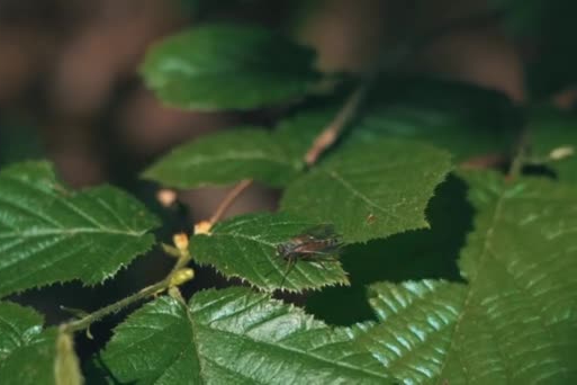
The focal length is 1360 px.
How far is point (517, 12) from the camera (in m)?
0.384
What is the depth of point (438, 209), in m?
0.284
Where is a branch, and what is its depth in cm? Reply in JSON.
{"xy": [337, 124], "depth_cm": 32.7}
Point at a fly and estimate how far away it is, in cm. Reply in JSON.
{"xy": [309, 248], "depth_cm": 24.7}
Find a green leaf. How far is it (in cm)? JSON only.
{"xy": [32, 236], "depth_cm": 27.1}
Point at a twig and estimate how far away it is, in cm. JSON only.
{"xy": [307, 159], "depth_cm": 30.6}
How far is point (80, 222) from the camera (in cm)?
27.1
